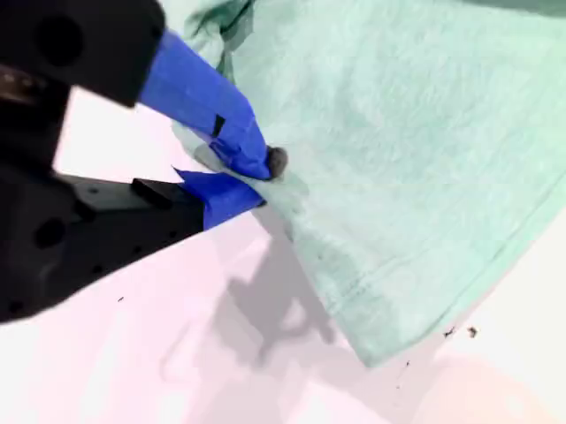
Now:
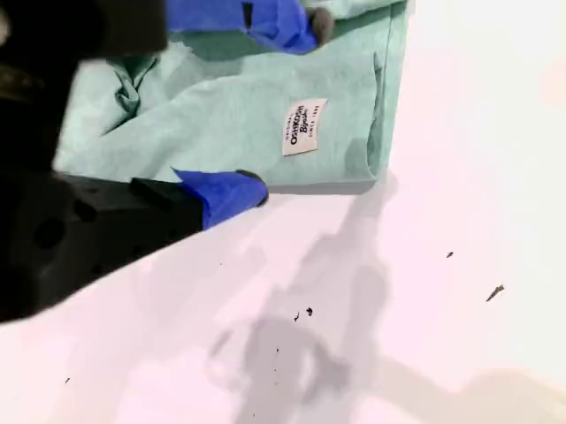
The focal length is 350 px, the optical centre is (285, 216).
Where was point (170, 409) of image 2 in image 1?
[210, 387]
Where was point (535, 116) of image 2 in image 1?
out of view
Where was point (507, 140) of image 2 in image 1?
out of view
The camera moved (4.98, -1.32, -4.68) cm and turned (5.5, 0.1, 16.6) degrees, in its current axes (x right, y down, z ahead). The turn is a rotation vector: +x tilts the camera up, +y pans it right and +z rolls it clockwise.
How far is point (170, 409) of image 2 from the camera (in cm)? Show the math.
Match in image 1: (210, 387)
Lens distortion: small
Corrected for the turn = (210, 387) rotated by (-5.5, -0.1, -16.6) degrees = (265, 446)
Shift in x = 265 - 170 = 95 px
Pixels from centre = 265 - 285 = -20 px
Depth = (focal length * move right - pixels from centre * move ahead) / shift = (350 * 4.98 - (-20) * (-4.68)) / 95 = (1743 - 93.6) / 95 = 1649.4 / 95 = 17.4 cm
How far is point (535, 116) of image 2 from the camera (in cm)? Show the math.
Match in image 1: out of view, so can't triangulate
Depth ≈ 10.8 cm
